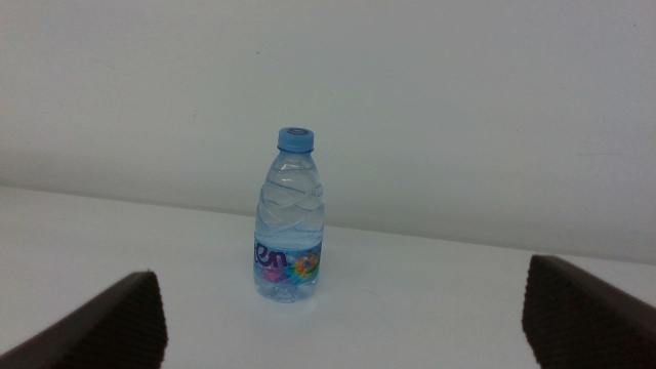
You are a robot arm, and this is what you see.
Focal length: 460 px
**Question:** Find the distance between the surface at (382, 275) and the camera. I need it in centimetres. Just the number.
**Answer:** 51.2

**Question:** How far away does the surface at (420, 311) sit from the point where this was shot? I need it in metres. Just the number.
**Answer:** 0.459

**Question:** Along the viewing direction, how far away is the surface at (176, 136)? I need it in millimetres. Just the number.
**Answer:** 639

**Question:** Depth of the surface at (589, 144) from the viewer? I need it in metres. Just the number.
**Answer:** 0.603

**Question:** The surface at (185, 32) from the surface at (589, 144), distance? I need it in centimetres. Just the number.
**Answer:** 53.8

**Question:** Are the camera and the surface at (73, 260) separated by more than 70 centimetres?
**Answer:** No

